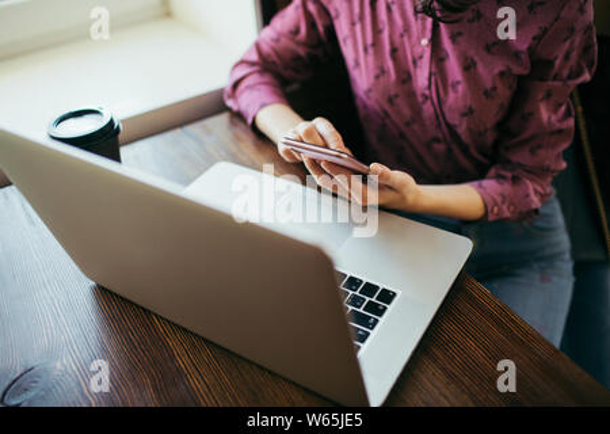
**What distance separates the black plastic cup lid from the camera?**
78.6 centimetres.

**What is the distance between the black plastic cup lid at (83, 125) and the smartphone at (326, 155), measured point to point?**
31.8 centimetres.

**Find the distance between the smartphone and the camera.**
75.6 centimetres.

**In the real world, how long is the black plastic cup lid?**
9.3 centimetres.

